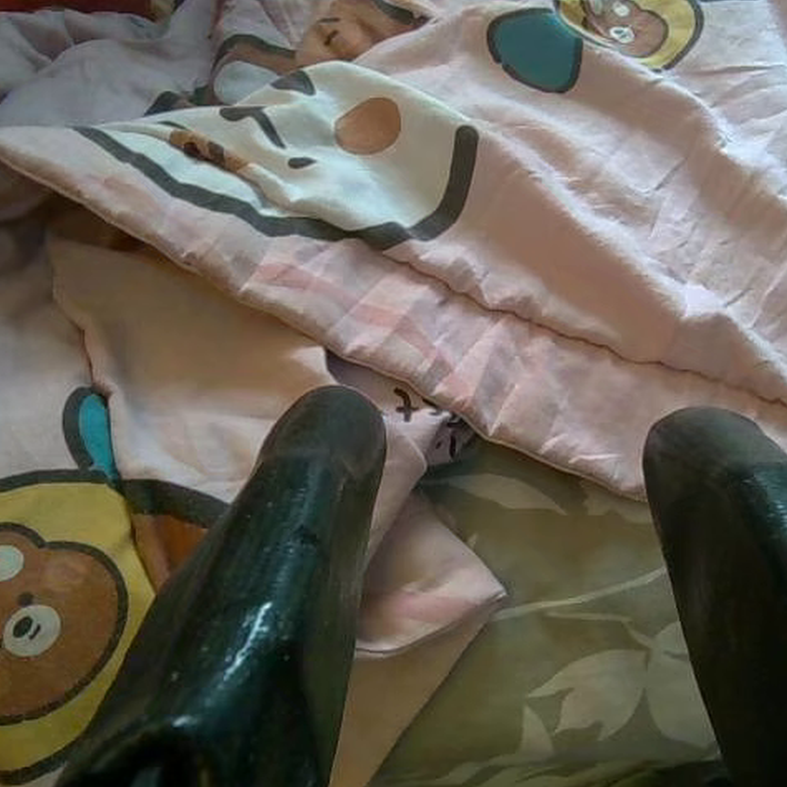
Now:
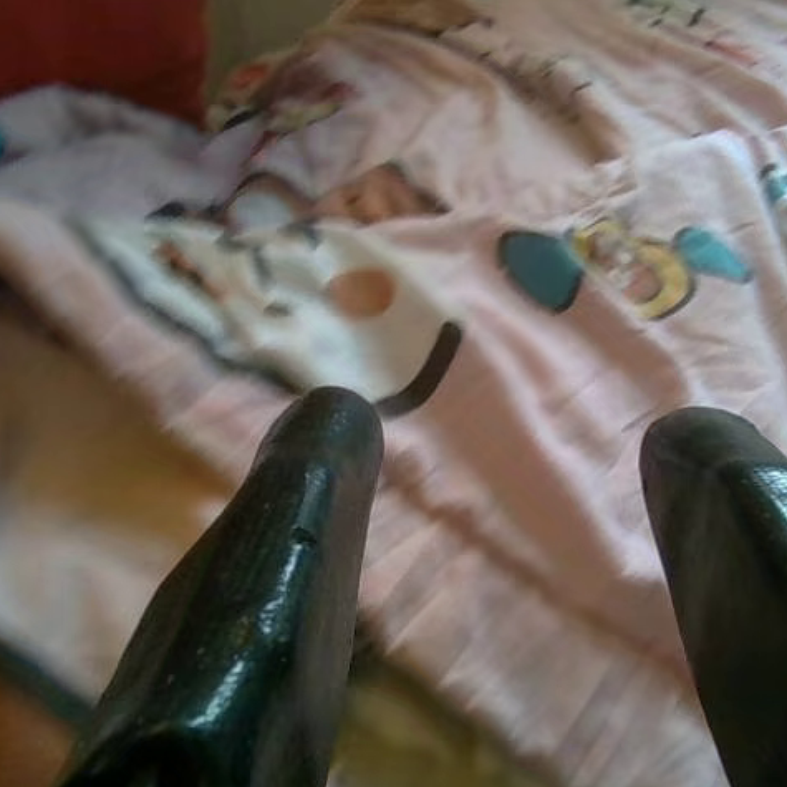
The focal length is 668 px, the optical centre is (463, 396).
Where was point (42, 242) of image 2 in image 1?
[73, 157]
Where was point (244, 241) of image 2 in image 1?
[244, 107]
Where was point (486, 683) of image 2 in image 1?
[581, 440]
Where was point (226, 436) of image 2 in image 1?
[295, 286]
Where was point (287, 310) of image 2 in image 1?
[308, 160]
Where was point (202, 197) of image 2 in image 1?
[187, 80]
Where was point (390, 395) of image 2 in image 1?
[426, 215]
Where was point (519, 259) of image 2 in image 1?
[512, 48]
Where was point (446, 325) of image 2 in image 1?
[459, 134]
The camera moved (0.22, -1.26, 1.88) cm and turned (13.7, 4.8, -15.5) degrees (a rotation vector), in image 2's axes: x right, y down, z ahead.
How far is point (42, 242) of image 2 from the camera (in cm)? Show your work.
Same point in image 1: (73, 157)
Lens distortion: small
With the camera's turn undone = (73, 157) rotated by (-13.7, -4.8, 15.5) degrees = (83, 219)
Disparity in x = 83 − 42 = 41 px
Pixels from centre = 83 − 463 = -380 px
Depth = (focal length × move right − pixels from centre × move ahead) ÷ disparity = (668 × 0.22 − (-380) × 1.88) ÷ 41 = (146.96 − (-714.4)) ÷ 41 = 861.36 ÷ 41 = 21.0 cm
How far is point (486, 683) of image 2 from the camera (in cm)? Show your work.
Same point in image 1: (581, 440)
Lens distortion: small
With the camera's turn undone = (581, 440) rotated by (-13.7, -4.8, 15.5) degrees = (490, 627)
Disparity in y = 627 − 683 = -56 px
Pixels from centre = 627 − 396 = 231 px
Depth = (focal length × move down − pixels from centre × move ahead) ÷ disparity = (668 × (-1.26) − 231 × 1.88) ÷ (-56) = (-841.68 − 434.28) ÷ (-56) = -1275.96 ÷ (-56) = 22.8 cm
